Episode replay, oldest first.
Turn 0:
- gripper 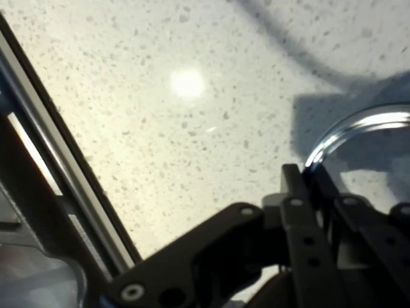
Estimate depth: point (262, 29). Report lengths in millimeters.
172 mm
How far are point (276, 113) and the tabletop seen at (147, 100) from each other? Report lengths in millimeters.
73 mm
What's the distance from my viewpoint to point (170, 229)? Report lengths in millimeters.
229 mm
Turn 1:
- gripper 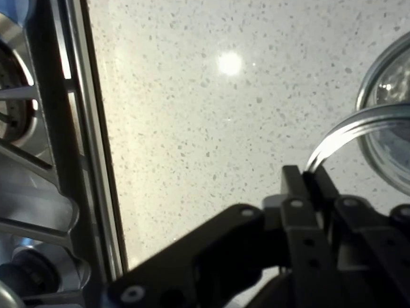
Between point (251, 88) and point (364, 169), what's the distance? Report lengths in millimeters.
96 mm
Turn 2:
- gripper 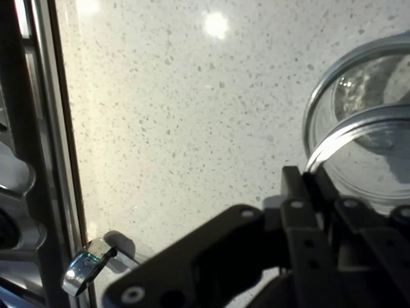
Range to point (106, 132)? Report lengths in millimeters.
304 mm
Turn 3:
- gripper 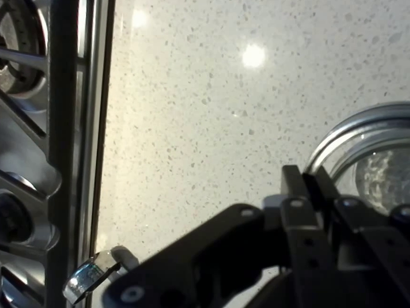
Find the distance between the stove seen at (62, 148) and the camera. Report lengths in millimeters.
309 mm
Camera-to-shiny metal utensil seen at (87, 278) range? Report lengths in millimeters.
330 mm
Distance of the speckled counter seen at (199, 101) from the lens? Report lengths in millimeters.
267 mm
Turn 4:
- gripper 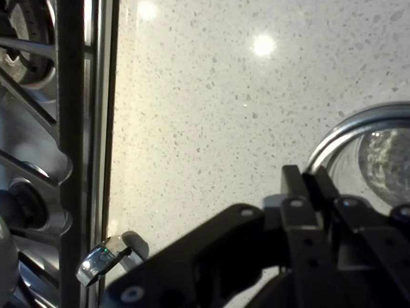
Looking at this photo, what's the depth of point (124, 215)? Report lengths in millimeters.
368 mm
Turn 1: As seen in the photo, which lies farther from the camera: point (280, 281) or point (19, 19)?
point (19, 19)
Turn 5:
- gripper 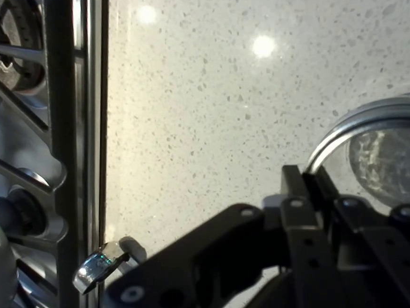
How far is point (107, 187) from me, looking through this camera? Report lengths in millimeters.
358 mm
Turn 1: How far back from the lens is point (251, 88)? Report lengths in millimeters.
242 mm
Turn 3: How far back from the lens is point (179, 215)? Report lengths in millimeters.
310 mm
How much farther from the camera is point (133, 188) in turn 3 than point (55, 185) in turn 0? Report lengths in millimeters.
117 mm
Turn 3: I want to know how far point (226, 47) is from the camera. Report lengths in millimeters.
243 mm
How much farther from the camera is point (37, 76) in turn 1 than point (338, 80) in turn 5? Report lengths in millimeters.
57 mm
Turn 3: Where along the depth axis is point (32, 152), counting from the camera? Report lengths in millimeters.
441 mm
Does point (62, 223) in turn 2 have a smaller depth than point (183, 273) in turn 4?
nope
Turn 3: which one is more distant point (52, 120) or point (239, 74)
point (52, 120)
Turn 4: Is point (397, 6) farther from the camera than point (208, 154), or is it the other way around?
point (208, 154)
